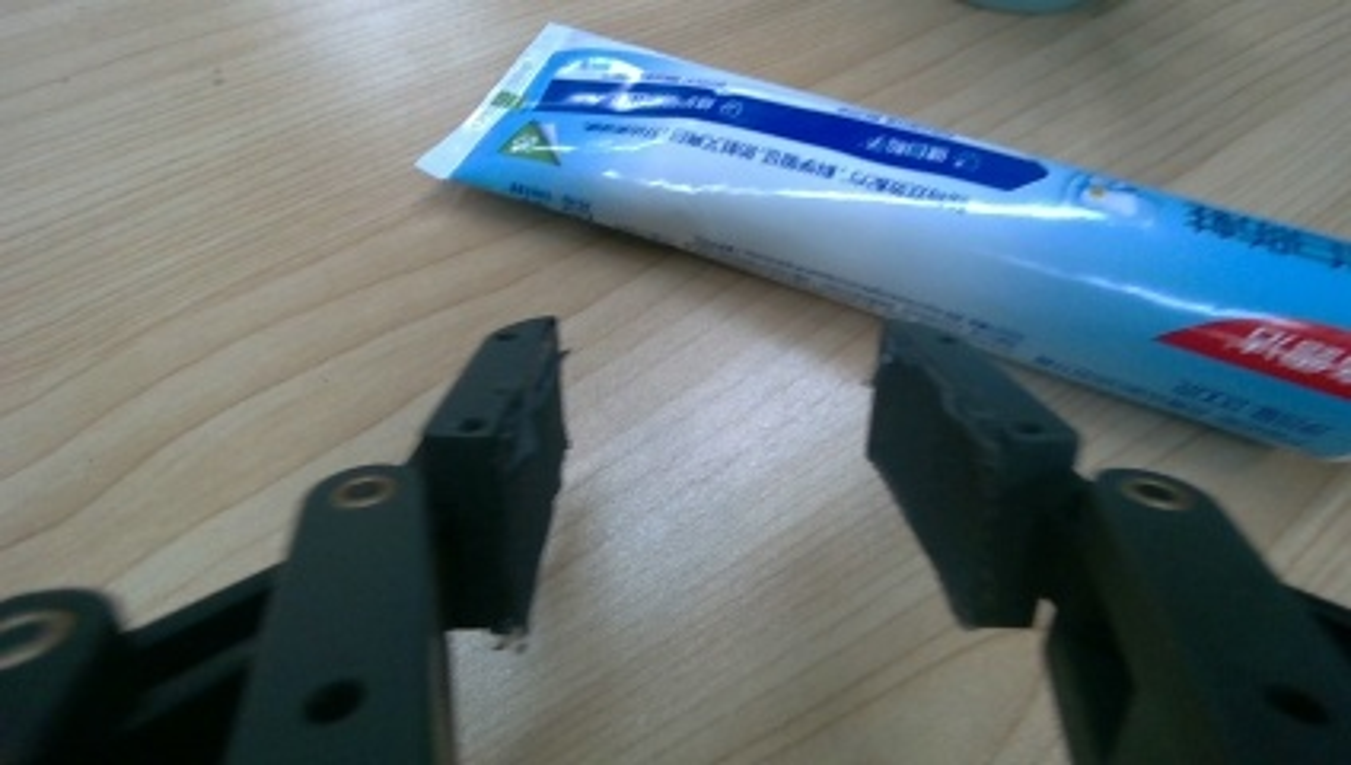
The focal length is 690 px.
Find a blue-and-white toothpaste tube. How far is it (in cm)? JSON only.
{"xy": [1155, 294], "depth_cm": 11.8}
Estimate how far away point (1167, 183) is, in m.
0.17
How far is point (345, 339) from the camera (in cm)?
14.2
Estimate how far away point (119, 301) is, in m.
0.14
